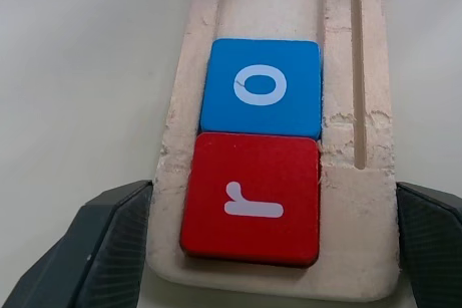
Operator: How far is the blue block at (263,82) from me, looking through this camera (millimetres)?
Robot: It's roughly 108 millimetres from the lens.
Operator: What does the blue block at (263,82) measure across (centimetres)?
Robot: Maybe 3.2 centimetres.
